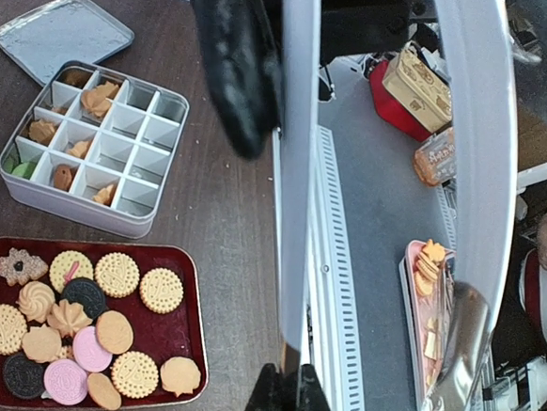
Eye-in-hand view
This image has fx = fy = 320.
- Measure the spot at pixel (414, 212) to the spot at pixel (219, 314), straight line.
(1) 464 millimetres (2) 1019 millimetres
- 1
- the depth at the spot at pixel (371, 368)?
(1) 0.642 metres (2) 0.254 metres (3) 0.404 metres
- 3
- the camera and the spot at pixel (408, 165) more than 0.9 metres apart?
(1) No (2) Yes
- 1
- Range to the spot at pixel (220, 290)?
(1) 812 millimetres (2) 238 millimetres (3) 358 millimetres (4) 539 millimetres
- 3
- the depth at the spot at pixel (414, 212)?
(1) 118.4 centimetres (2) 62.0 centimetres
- 2
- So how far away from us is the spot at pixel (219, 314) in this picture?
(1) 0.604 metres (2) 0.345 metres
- 2
